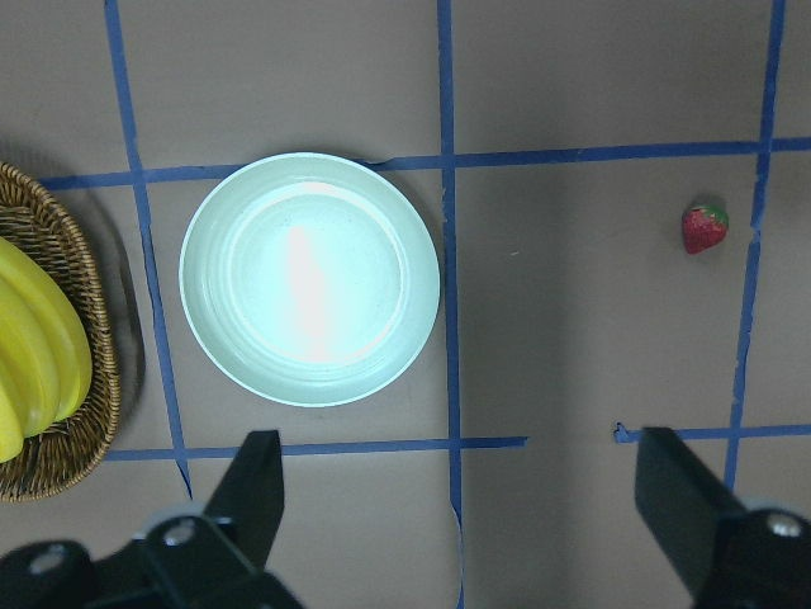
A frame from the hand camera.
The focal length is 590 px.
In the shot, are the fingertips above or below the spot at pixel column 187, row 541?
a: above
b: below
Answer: a
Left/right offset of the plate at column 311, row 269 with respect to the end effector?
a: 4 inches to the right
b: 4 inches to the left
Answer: b
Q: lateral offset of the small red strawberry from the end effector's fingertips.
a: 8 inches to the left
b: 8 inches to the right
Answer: b
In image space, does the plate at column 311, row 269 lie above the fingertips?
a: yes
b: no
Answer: a
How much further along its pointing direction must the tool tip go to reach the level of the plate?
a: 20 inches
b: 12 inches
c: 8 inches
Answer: b
